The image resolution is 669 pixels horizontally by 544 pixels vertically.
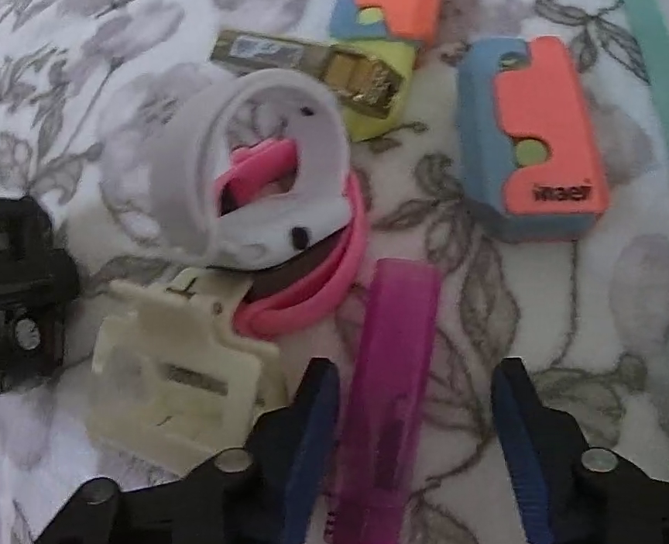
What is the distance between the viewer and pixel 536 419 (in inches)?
3.43

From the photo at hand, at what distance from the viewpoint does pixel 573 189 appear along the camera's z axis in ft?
0.381

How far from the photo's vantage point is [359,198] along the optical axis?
140mm

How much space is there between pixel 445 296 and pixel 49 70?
0.252 metres

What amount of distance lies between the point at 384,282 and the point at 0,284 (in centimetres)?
12.5

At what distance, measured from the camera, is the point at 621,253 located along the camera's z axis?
12.6cm

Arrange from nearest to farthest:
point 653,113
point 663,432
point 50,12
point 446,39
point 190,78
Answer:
point 663,432 < point 653,113 < point 446,39 < point 190,78 < point 50,12

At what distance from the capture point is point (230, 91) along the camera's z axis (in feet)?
0.342

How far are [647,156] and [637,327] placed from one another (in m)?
0.063

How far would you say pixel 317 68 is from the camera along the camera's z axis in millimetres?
137

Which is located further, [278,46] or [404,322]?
[278,46]

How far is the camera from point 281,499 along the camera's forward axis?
2.99 inches

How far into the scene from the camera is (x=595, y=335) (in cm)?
12.0

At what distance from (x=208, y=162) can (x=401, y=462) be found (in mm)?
85

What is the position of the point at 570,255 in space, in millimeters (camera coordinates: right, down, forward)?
(70, -4, 130)

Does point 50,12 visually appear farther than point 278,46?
Yes

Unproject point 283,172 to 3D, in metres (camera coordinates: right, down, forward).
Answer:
(-0.017, -0.032, 0.153)

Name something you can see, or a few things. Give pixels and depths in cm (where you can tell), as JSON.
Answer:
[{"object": "car", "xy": [23, 343], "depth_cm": 13.3}, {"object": "translucent magenta bar", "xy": [391, 397], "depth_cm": 12.0}, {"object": "teal-rimmed white tray", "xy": [658, 72], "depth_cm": 13.1}, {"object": "pink band", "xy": [325, 289]}, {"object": "tan box", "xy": [286, 56], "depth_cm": 14.5}, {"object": "white ring", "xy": [263, 157]}]
